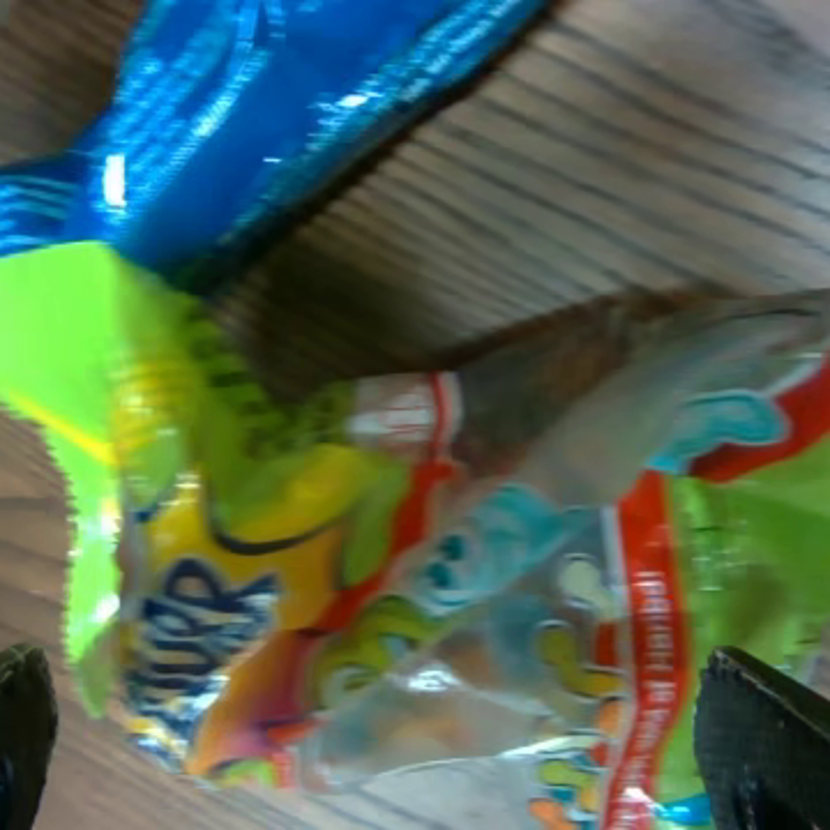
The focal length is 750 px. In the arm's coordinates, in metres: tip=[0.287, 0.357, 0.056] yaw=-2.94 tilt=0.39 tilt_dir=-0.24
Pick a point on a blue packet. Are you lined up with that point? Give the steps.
Blue packet: at (268, 84)
Spot straight below the gripper: (369, 685)
Gap right in the picture ≈ -0.027 m
Gap up in the picture ≈ 0.076 m
Picture right, in the arm's axes = (cos(yaw), sin(yaw)) = (cos(-2.94), sin(-2.94)) = (-0.980, -0.200)
Picture up, in the arm's axes = (-sin(yaw), cos(yaw)) = (0.200, -0.980)
Move = gap right * picture right + gap up * picture up = -0.027 * (-0.980, -0.200) + 0.076 * (0.200, -0.980) = (0.042, -0.069) m
Target = tip + move = (0.287, 0.357) + (0.042, -0.069) = (0.329, 0.288) m
Length of the move = sqrt(0.042^2 + (-0.069)^2) = 0.081 m
Lined up (within 0.02 m)? 0.081 >= 0.02, so no
